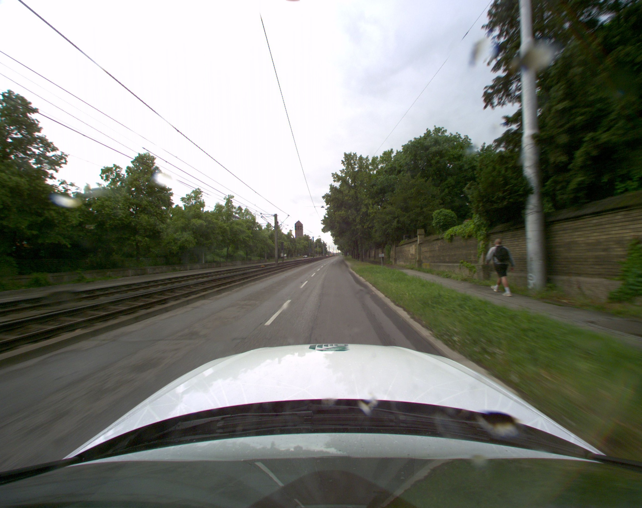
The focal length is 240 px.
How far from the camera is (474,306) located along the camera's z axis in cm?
493

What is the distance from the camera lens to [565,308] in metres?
5.43

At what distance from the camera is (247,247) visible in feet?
179

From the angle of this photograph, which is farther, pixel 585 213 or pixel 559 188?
pixel 559 188

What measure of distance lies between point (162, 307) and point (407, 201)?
988 inches

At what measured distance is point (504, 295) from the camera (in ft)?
23.9

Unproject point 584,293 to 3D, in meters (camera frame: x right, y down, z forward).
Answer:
(6.49, 1.00, 6.03)

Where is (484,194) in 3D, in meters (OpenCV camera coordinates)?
(5.37, -1.93, 8.14)

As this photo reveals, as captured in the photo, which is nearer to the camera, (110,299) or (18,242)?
(110,299)

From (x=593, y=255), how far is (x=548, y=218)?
150 cm

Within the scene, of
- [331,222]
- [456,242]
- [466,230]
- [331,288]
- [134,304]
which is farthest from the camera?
[331,222]

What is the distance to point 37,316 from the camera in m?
6.48

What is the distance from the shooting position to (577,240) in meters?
6.26

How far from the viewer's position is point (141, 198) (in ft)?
83.0

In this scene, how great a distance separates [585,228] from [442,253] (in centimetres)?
885

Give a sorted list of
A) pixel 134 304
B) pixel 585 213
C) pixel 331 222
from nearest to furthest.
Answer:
1. pixel 585 213
2. pixel 134 304
3. pixel 331 222

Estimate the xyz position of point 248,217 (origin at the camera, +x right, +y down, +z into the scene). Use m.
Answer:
(-18.00, -8.07, 56.14)

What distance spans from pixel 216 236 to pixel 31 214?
25.1m

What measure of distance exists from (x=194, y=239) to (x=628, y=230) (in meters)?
37.4

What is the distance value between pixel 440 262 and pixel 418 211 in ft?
37.2

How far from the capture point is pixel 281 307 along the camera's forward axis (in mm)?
7084

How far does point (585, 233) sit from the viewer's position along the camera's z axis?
19.9 ft
